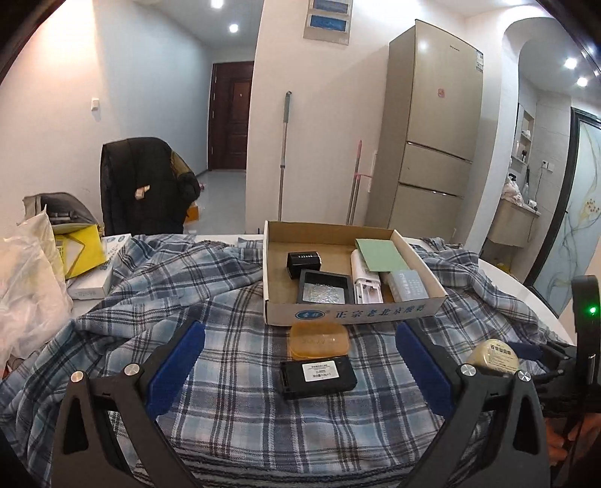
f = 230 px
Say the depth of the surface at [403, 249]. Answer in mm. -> 372
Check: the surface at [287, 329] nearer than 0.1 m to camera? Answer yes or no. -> No
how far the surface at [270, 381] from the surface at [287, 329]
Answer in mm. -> 70
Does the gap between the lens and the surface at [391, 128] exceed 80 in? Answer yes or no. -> No
